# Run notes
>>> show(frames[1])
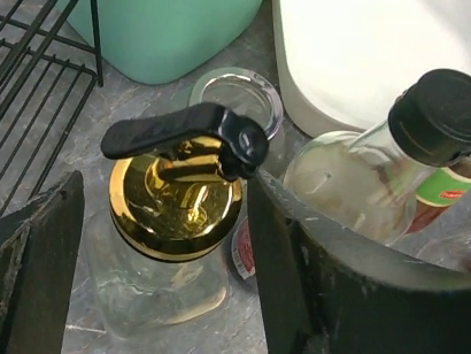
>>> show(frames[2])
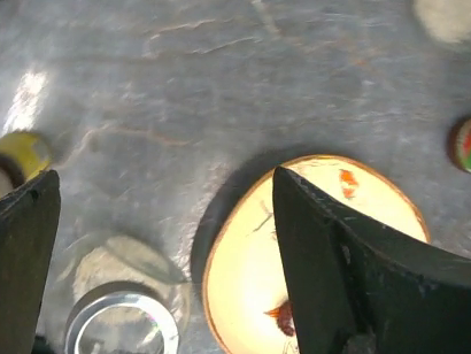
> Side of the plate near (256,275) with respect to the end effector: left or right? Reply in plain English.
Looks like right.
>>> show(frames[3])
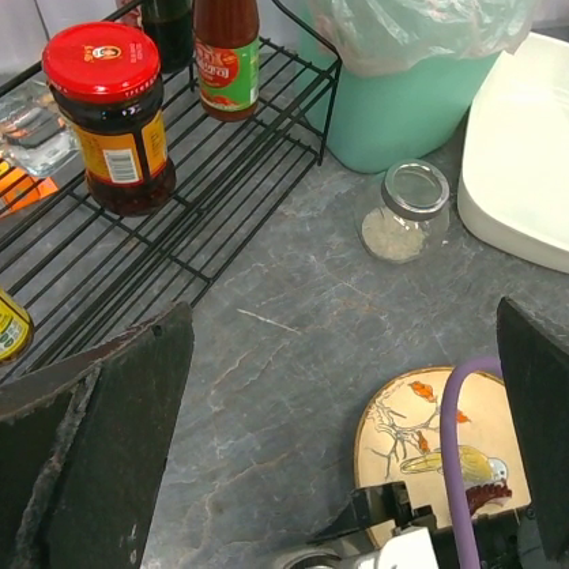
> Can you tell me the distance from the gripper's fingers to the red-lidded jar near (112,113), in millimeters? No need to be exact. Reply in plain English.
roughly 243 millimetres
